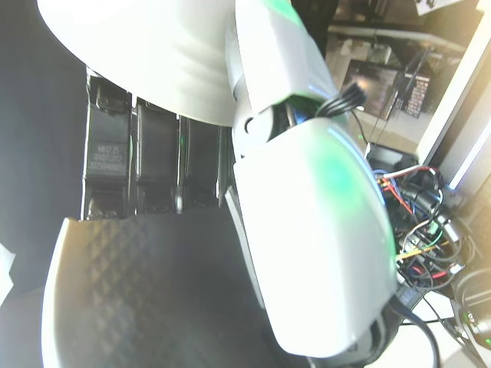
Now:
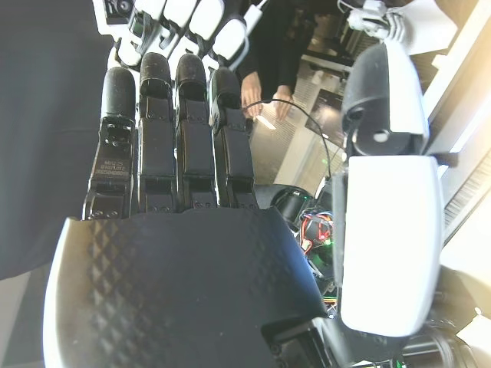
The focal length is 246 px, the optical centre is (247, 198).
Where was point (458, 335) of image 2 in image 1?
out of view
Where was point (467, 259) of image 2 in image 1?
out of view
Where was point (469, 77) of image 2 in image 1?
out of view
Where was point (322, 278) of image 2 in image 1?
hidden
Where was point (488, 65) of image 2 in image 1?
out of view
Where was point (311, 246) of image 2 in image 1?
hidden
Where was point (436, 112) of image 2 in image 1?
[487, 55]
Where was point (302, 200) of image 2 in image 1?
hidden
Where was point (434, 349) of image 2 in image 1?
out of view
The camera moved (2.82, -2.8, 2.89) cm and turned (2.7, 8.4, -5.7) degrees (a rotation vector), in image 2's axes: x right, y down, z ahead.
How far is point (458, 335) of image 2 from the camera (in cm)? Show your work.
Same point in image 1: out of view, so can't triangulate
Depth by eye: about 31.1 cm
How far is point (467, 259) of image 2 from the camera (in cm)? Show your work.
Same point in image 1: out of view, so can't triangulate
Depth by eye: about 34.5 cm
